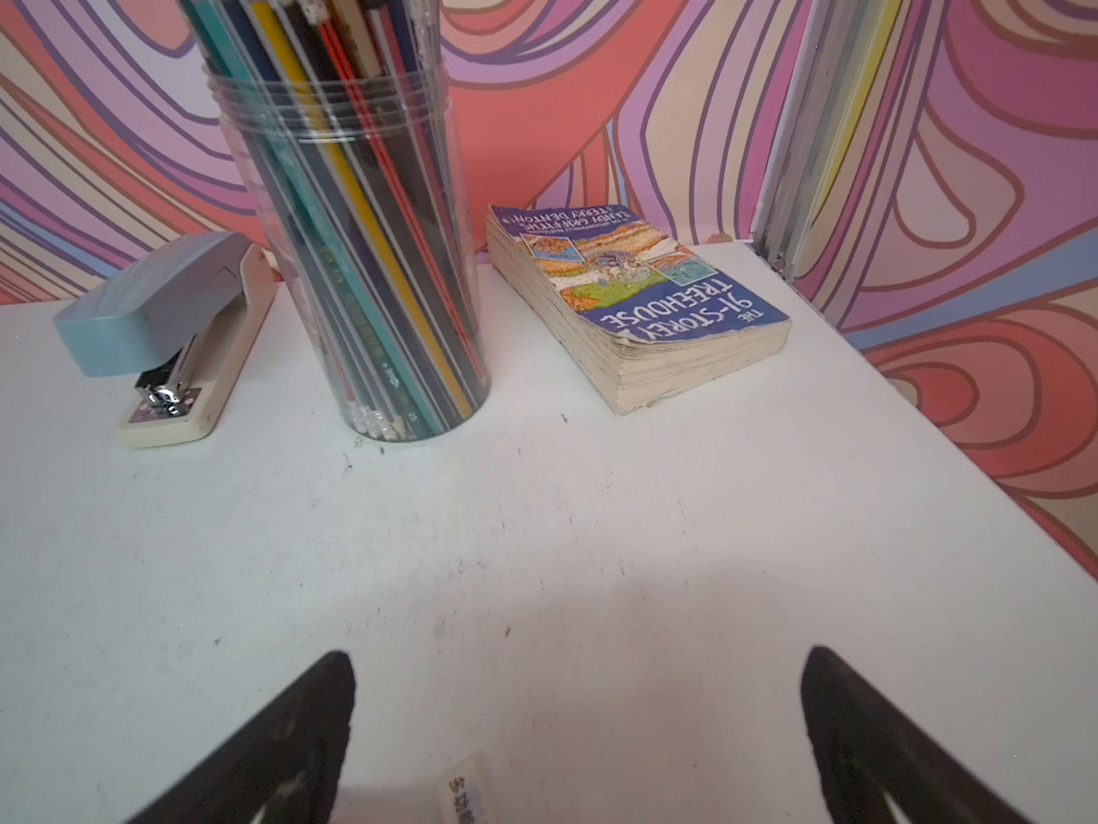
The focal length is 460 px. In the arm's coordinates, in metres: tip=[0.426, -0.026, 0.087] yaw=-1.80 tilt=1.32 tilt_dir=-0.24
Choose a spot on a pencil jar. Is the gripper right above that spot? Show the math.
Pencil jar: at (364, 250)
Where the gripper would land: (574, 778)
Gap right in the picture ≈ -0.086 m
Gap up in the picture ≈ 0.133 m
Picture right, in the arm's axes = (cos(yaw), sin(yaw)) = (cos(-1.80), sin(-1.80)) = (-0.227, -0.974)
Picture up, in the arm's axes = (-sin(yaw), cos(yaw)) = (0.974, -0.227)
Move = gap right * picture right + gap up * picture up = -0.086 * (-0.227, -0.974) + 0.133 * (0.974, -0.227) = (0.149, 0.054) m
Target = tip + move = (0.426, -0.026) + (0.149, 0.054) = (0.575, 0.028) m
Distance to move = sqrt(0.149^2 + 0.054^2) = 0.158 m
Lined up (within 0.02 m)? 0.158 >= 0.02, so no
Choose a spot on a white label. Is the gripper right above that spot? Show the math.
White label: at (469, 791)
Where the gripper would land: (574, 778)
Gap right in the picture ≈ -0.032 m
Gap up in the picture ≈ -0.003 m
Picture right, in the arm's axes = (cos(yaw), sin(yaw)) = (cos(-1.80), sin(-1.80)) = (-0.227, -0.974)
Picture up, in the arm's axes = (-sin(yaw), cos(yaw)) = (0.974, -0.227)
Move = gap right * picture right + gap up * picture up = -0.032 * (-0.227, -0.974) + (-0.003) * (0.974, -0.227) = (0.004, 0.032) m
Target = tip + move = (0.426, -0.026) + (0.004, 0.032) = (0.430, 0.006) m
Distance to move = sqrt(0.004^2 + 0.032^2) = 0.032 m
Lined up (within 0.02 m)? 0.032 >= 0.02, so no
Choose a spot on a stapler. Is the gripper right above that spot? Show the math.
Stapler: at (165, 321)
Where the gripper would land: (574, 778)
Gap right in the picture ≈ -0.200 m
Gap up in the picture ≈ 0.153 m
Picture right, in the arm's axes = (cos(yaw), sin(yaw)) = (cos(-1.80), sin(-1.80)) = (-0.227, -0.974)
Picture up, in the arm's axes = (-sin(yaw), cos(yaw)) = (0.974, -0.227)
Move = gap right * picture right + gap up * picture up = -0.200 * (-0.227, -0.974) + 0.153 * (0.974, -0.227) = (0.194, 0.160) m
Target = tip + move = (0.426, -0.026) + (0.194, 0.160) = (0.620, 0.134) m
Distance to move = sqrt(0.194^2 + 0.160^2) = 0.251 m
Lined up (within 0.02 m)? 0.251 >= 0.02, so no
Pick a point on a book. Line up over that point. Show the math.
Book: at (629, 299)
Where the gripper would land: (574, 778)
Gap right in the picture ≈ 0.028 m
Gap up in the picture ≈ 0.217 m
Picture right, in the arm's axes = (cos(yaw), sin(yaw)) = (cos(-1.80), sin(-1.80)) = (-0.227, -0.974)
Picture up, in the arm's axes = (-sin(yaw), cos(yaw)) = (0.974, -0.227)
Move = gap right * picture right + gap up * picture up = 0.028 * (-0.227, -0.974) + 0.217 * (0.974, -0.227) = (0.205, -0.077) m
Target = tip + move = (0.426, -0.026) + (0.205, -0.077) = (0.631, -0.103) m
Distance to move = sqrt(0.205^2 + (-0.077)^2) = 0.219 m
Lined up already (within 0.02 m)? 0.219 >= 0.02, so no
